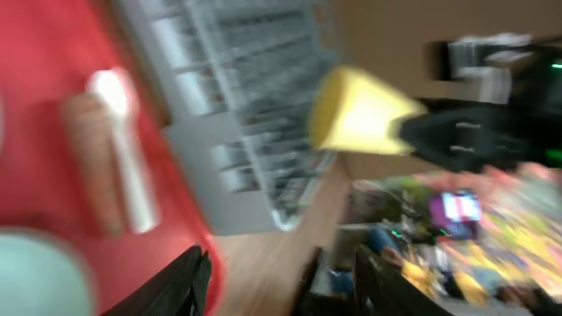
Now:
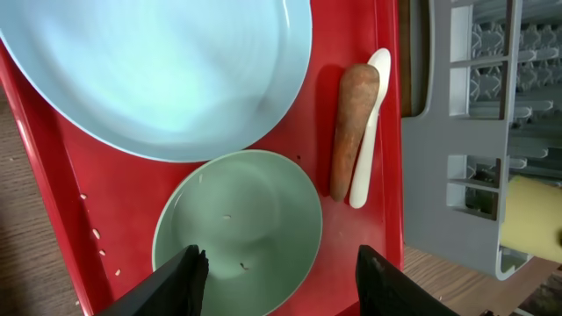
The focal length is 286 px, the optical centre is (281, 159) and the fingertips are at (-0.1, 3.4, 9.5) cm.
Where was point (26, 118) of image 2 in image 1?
out of view
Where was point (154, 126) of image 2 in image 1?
out of view
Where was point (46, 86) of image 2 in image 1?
out of view
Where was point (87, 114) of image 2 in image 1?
out of view
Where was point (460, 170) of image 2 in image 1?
[224, 159]
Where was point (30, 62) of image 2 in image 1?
out of view
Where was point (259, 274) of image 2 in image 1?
out of view
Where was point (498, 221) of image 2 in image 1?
[262, 189]
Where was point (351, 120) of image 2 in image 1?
[87, 155]
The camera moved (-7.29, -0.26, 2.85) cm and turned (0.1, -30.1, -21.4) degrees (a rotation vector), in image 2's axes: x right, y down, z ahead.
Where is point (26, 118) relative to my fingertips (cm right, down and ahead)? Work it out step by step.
Same point in image 1: out of view, so can't triangulate
Estimated depth ≈ 14.9 cm
Right of the camera = (x − centre x) × depth ÷ focal length = (26 − 281) × 14.9 ÷ 286 = -13.3 cm
Down from the camera = (y − centre y) × depth ÷ focal length = (118 − 159) × 14.9 ÷ 286 = -2.1 cm
Offset = (right, down, depth) − fingertips = (-13.3, -2.1, 14.9) − (-0.1, 3.4, 9.5) = (-13.2, -5.5, 5.4) cm
If I closed now, would that point be between the fingertips? no
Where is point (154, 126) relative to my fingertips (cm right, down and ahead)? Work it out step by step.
Same point in image 1: out of view, so can't triangulate
Estimated depth ≈ 18.9 cm
Right of the camera = (x − centre x) × depth ÷ focal length = (154 − 281) × 18.9 ÷ 286 = -8.4 cm
Down from the camera = (y − centre y) × depth ÷ focal length = (126 − 159) × 18.9 ÷ 286 = -2.2 cm
Offset = (right, down, depth) − fingertips = (-8.4, -2.2, 18.9) − (-0.1, 3.4, 9.5) = (-8.3, -5.6, 9.4) cm
If I closed now, would that point be between the fingertips? no
